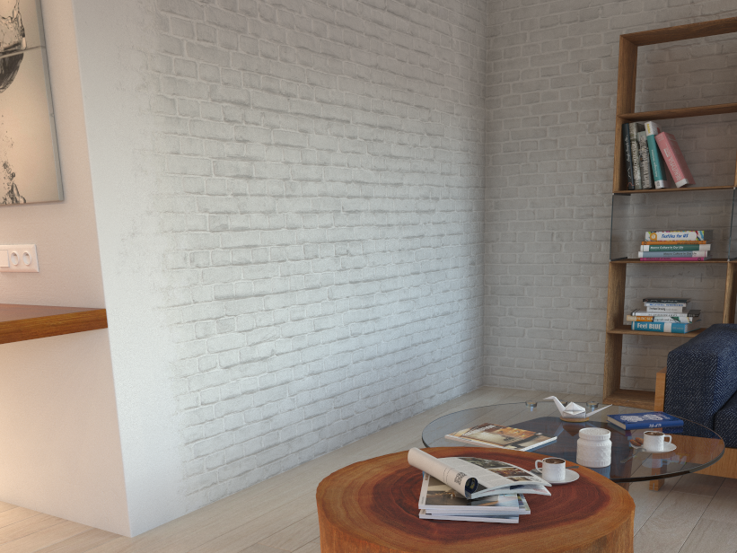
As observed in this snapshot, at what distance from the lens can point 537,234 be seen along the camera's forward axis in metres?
5.51

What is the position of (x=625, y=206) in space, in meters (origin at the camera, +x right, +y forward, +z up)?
(1.58, 5.02, 0.42)

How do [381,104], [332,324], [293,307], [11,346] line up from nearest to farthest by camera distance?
[11,346]
[293,307]
[332,324]
[381,104]

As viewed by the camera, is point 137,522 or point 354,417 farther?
point 354,417

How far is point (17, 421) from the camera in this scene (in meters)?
3.34

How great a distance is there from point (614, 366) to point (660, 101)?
162cm

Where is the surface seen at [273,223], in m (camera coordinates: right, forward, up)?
(-0.44, 3.76, 0.24)

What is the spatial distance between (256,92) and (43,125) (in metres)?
1.00

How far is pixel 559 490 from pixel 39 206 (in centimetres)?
221

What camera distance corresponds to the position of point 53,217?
3051mm

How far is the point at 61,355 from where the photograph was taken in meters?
3.11

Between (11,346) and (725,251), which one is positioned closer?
(11,346)

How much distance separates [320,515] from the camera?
2.07 metres

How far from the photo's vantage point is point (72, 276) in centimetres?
303

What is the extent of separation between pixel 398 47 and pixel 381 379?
6.08 feet

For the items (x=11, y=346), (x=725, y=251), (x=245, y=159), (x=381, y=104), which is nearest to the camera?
(x=11, y=346)

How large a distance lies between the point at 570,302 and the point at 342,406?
1.98m

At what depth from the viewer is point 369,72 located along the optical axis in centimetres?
443

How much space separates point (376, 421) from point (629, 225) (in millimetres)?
2086

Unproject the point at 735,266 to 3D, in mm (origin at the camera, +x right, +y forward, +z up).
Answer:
(2123, 4647, 50)

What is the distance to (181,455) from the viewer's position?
3.23m

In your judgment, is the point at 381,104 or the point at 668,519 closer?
the point at 668,519

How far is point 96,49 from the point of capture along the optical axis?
116 inches
